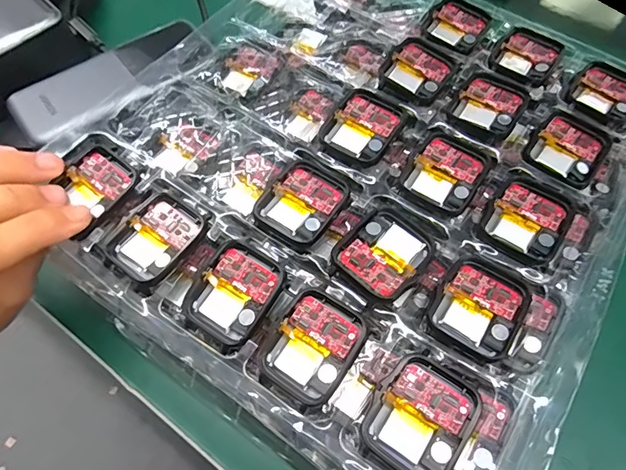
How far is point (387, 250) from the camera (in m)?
0.20
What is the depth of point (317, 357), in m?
0.18
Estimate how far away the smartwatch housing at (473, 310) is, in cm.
19.6
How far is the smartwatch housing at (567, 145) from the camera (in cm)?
23.8
